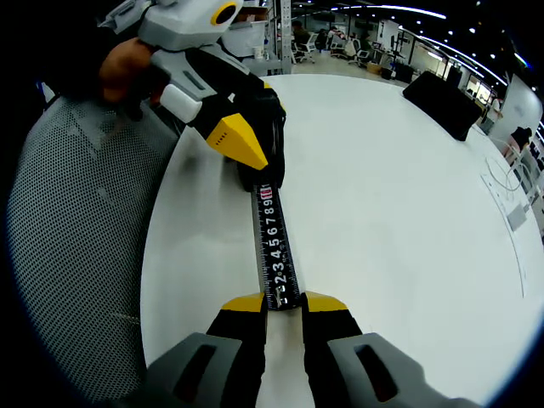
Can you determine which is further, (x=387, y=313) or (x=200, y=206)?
(x=200, y=206)

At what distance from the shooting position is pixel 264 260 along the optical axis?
128 mm

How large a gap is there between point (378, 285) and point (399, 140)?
232 mm

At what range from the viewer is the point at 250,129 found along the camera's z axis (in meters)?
0.124

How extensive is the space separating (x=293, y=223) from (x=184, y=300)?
11.7cm

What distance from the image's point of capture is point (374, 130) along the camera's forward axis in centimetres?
24.0

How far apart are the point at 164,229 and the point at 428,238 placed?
27.6cm

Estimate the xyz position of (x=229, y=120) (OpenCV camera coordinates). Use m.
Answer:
(-0.034, -0.062, 0.113)

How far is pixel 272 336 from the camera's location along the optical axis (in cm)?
10.7

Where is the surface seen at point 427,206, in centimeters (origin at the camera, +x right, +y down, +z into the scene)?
(17.4, -0.3, 16.0)

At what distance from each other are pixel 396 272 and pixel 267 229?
0.119 m

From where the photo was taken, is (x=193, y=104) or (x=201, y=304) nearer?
(x=193, y=104)

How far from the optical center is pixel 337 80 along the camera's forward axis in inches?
15.31

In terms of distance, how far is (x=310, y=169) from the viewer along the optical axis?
0.193 meters

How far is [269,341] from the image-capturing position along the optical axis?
0.345 feet

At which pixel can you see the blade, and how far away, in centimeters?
(273, 234), 13.9 centimeters

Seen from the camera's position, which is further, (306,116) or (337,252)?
(306,116)

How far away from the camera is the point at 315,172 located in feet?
0.624
